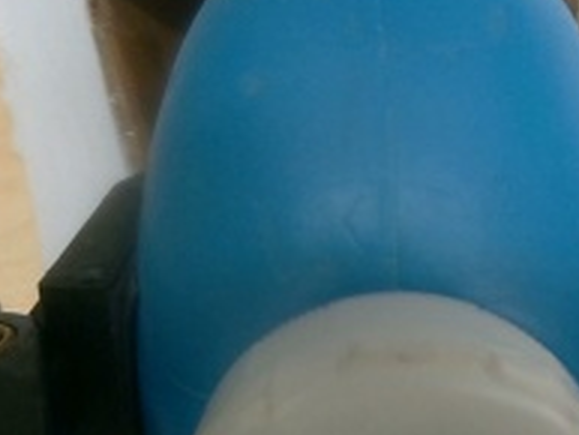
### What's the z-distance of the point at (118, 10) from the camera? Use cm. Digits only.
14.1

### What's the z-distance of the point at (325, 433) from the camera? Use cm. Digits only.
5.0

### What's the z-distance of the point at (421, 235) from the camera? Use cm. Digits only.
6.7

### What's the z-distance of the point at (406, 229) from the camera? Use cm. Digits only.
6.7

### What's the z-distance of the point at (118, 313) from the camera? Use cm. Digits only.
7.5

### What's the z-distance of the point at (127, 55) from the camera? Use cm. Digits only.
14.5

